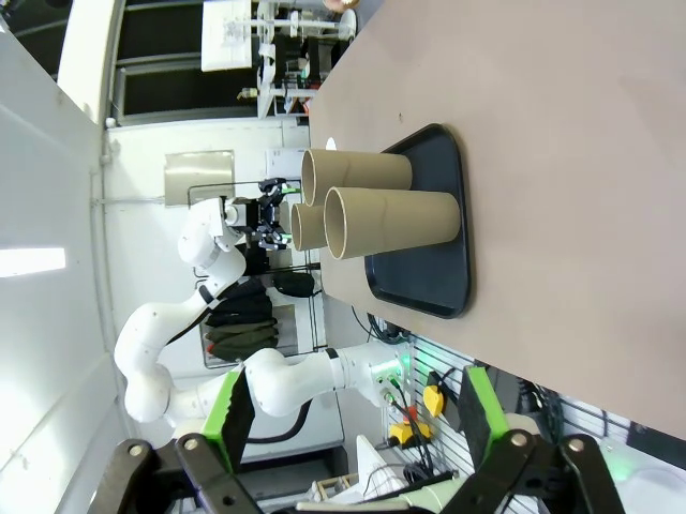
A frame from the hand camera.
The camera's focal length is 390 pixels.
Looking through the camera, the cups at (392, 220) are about seventeen inches away.
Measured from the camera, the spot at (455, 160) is eighteen inches away.
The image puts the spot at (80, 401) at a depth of ninety-eight inches.
